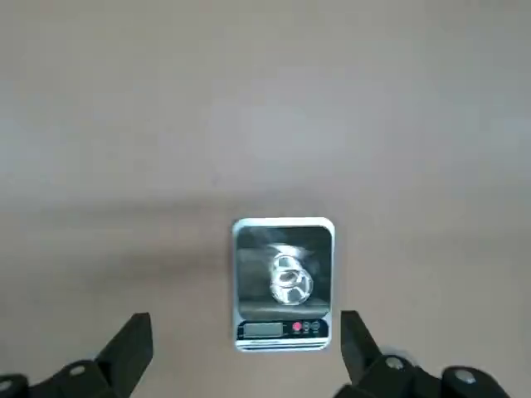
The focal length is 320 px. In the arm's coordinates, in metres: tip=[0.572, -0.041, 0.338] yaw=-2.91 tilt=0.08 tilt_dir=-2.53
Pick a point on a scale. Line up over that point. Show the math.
Scale: pixel (254, 286)
Where the gripper would land: (245, 220)
Gap right in the picture ≈ 0.012 m
Gap up in the picture ≈ -0.098 m
Picture right, in the arm's axes = (cos(yaw), sin(yaw)) = (cos(-2.91), sin(-2.91)) = (-0.973, -0.230)
Picture up, in the arm's axes = (-sin(yaw), cos(yaw)) = (0.230, -0.973)
Move = gap right * picture right + gap up * picture up = 0.012 * (-0.973, -0.230) + (-0.098) * (0.230, -0.973) = (-0.034, 0.093) m
New position = tip + move = (0.572, -0.041) + (-0.034, 0.093) = (0.538, 0.052) m
Distance to move = sqrt((-0.034)^2 + 0.093^2) = 0.099 m
Lined up already (within 0.02 m)? 0.099 >= 0.02, so no
